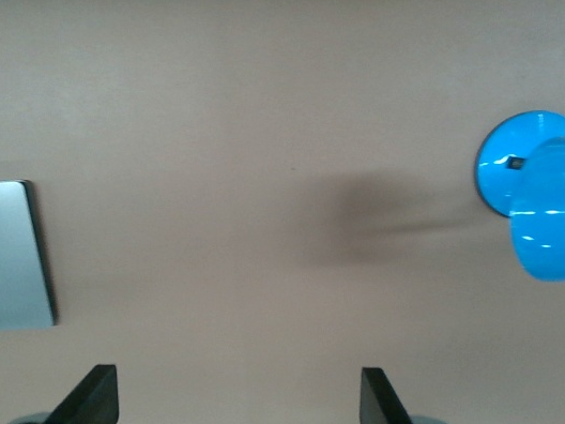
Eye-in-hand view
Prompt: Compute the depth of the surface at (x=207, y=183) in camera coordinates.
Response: around 54.8 centimeters

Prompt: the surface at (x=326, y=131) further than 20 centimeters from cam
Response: yes

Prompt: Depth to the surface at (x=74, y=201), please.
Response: around 54.7 centimeters

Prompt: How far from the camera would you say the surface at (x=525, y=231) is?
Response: around 33.2 centimeters

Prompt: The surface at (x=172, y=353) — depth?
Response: around 59.4 centimeters

